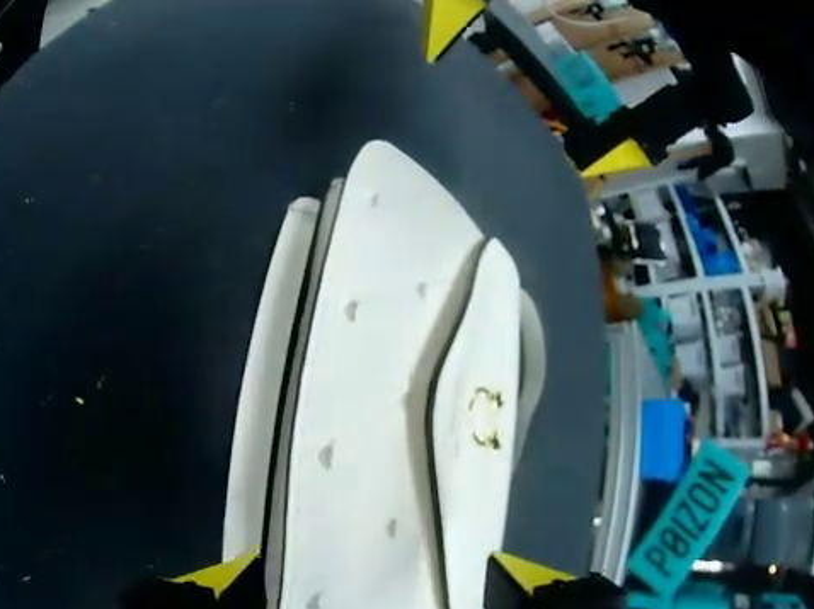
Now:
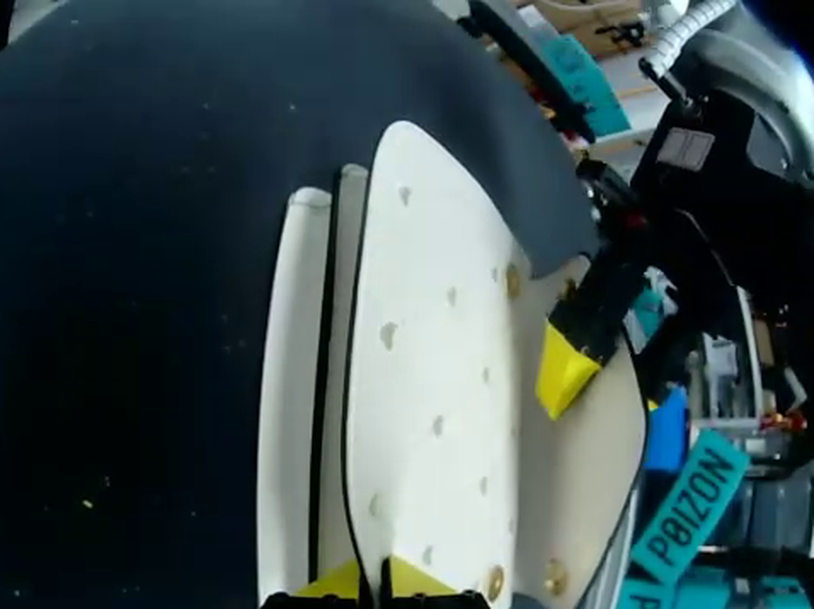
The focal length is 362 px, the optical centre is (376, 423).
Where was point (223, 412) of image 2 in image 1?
[206, 338]
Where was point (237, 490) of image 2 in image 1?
[210, 407]
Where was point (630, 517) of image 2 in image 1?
[628, 526]
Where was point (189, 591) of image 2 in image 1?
[155, 495]
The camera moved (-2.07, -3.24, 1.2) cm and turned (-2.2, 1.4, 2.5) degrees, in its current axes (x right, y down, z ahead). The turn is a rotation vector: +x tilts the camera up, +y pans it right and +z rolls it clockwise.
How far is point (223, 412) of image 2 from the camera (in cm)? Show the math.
Same point in image 1: (206, 338)
Lens distortion: too large to triangulate
Depth by eye ~ 11.7 cm
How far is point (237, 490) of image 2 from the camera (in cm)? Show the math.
Same point in image 1: (210, 407)
Lens distortion: too large to triangulate
Depth by eye ~ 12.0 cm
